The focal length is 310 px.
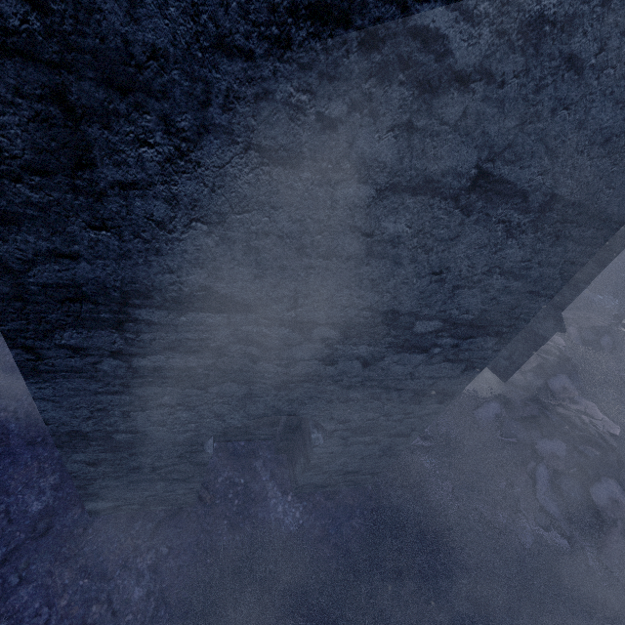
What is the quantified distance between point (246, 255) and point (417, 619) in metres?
4.20

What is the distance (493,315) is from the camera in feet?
7.65

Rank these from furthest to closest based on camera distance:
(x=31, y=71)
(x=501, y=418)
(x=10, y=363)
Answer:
(x=501, y=418)
(x=10, y=363)
(x=31, y=71)

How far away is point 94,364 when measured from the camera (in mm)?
1885

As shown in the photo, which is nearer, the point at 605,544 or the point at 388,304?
the point at 388,304

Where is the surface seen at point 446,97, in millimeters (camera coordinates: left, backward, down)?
(-545, -1269, -874)

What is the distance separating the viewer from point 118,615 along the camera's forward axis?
9.56ft

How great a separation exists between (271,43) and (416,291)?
1459mm

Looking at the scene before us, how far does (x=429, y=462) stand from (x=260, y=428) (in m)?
2.70

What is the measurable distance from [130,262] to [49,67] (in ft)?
2.40

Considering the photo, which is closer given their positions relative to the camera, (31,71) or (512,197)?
(31,71)

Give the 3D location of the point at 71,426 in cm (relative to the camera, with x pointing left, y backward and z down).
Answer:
(173, -225, 82)

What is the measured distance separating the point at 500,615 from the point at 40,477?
5405 mm

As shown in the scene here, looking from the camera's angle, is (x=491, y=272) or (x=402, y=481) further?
(x=402, y=481)

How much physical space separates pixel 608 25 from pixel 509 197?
68 cm

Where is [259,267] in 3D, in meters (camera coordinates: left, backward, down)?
(0.28, -1.64, -0.24)

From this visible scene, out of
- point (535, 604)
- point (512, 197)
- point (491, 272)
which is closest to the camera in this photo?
point (512, 197)

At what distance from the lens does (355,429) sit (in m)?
3.18

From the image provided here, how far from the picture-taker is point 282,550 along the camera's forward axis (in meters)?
3.50

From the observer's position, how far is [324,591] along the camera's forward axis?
10.3ft

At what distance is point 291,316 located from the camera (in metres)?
1.93

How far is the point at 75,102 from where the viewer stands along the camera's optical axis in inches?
41.6

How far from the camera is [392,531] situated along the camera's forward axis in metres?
3.81
